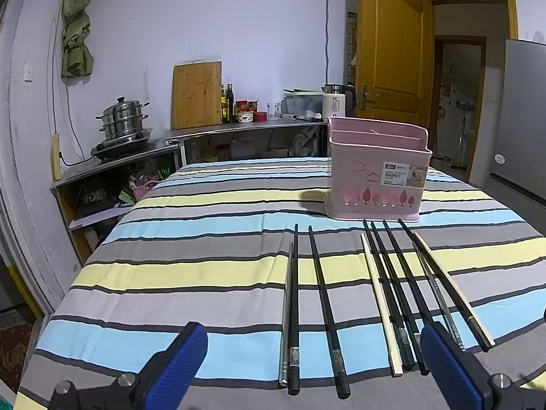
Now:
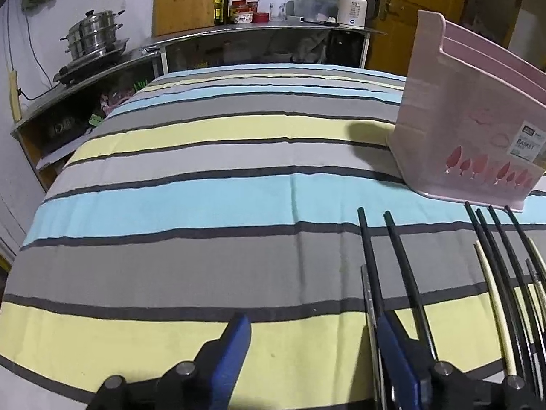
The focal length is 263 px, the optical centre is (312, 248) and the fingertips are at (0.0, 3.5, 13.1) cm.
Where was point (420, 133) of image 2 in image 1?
[331, 187]
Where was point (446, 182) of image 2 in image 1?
[350, 209]
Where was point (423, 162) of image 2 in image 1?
[333, 201]
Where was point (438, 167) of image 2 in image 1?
[340, 201]
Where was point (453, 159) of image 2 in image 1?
[347, 195]
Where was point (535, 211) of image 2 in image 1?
[431, 220]
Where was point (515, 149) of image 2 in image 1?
[386, 180]
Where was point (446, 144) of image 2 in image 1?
[340, 188]
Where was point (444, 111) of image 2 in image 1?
[335, 171]
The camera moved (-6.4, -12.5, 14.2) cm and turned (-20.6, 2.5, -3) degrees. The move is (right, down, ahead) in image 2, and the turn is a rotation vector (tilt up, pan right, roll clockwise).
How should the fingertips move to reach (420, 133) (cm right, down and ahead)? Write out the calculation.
Match in image 1: (331, 187)
Lens distortion: too large to triangulate
Estimated depth: about 17.5 cm
Right of the camera: about 8.2 cm
Down from the camera: about -8.7 cm
Offset = (right, down, depth) - fingertips = (8.2, -8.7, 17.5) - (0.0, 3.5, 13.1) = (8.2, -12.2, 4.4) cm
Is that point where the fingertips would close? no
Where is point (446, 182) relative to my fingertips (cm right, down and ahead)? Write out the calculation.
Match in image 1: (350, 209)
Lens distortion: too large to triangulate
Estimated depth: about 18.5 cm
Right of the camera: about 10.7 cm
Down from the camera: about -5.3 cm
Offset = (right, down, depth) - fingertips = (10.7, -5.3, 18.5) - (0.0, 3.5, 13.1) = (10.7, -8.8, 5.4) cm
Is that point where the fingertips would close? no
